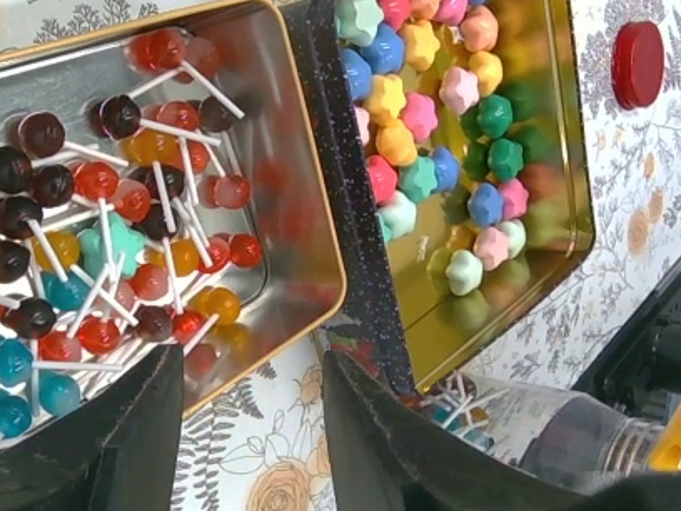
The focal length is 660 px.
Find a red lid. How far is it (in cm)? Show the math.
Pixel: (640, 44)
Edge pixels: (638, 22), (638, 106)
Apparent size = 106 - 22 = 84 px
Real size ≈ 5.9 cm
Depth = focal length * real size / apparent size = 660 * 5.9 / 84 = 46.4 cm
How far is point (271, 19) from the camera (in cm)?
21.5
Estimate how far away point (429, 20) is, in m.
0.327
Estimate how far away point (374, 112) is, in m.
0.297
